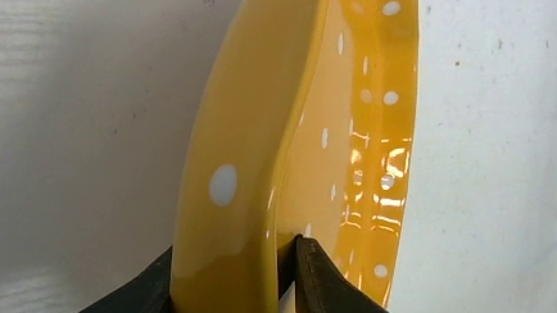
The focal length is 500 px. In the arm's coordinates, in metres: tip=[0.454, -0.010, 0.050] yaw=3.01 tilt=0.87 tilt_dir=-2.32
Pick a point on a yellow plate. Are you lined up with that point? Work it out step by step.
Yellow plate: at (298, 96)
Going straight down, the gripper lands at: (166, 214)
Gap right in the picture ≈ -0.014 m, ignoring height (the point only appears right of the landing spot because of the viewpoint)
Gap up in the picture ≈ 0.047 m
Picture right, in the arm's axes = (cos(yaw), sin(yaw)) = (cos(3.01), sin(3.01)) = (-0.991, 0.131)
Picture up, in the arm's axes = (-sin(yaw), cos(yaw)) = (-0.131, -0.991)
Move = gap right * picture right + gap up * picture up = -0.014 * (-0.991, 0.131) + 0.047 * (-0.131, -0.991) = (0.008, -0.048) m
New position = tip + move = (0.454, -0.010) + (0.008, -0.048) = (0.462, -0.058) m
Distance to move = sqrt(0.008^2 + (-0.048)^2) = 0.049 m
Lined up (within 0.02 m)? 0.049 >= 0.02, so no
